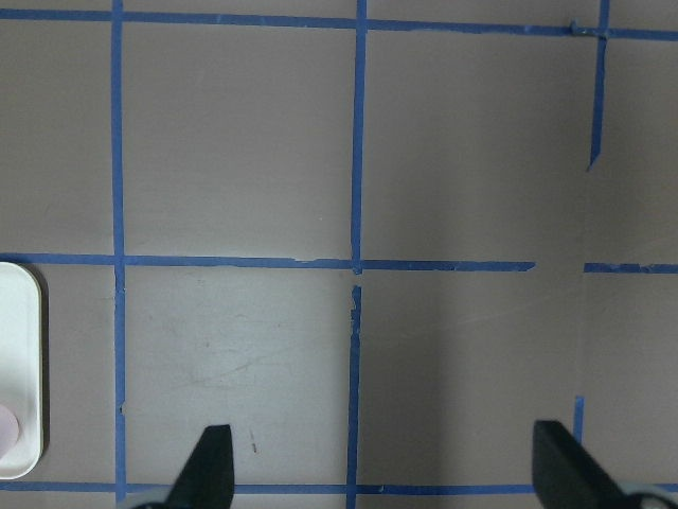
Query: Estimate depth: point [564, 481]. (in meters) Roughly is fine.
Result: 0.12 meters
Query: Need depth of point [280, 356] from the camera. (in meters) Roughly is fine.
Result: 0.51 meters
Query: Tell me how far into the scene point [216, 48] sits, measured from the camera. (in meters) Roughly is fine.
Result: 0.49 meters
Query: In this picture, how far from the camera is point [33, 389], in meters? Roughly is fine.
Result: 0.50 meters
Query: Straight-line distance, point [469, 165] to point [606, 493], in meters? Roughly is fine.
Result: 0.42 meters
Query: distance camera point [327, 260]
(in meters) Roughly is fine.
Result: 0.50 meters
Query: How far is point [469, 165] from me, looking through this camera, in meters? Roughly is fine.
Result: 0.50 meters
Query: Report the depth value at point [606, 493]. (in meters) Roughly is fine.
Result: 0.11 meters
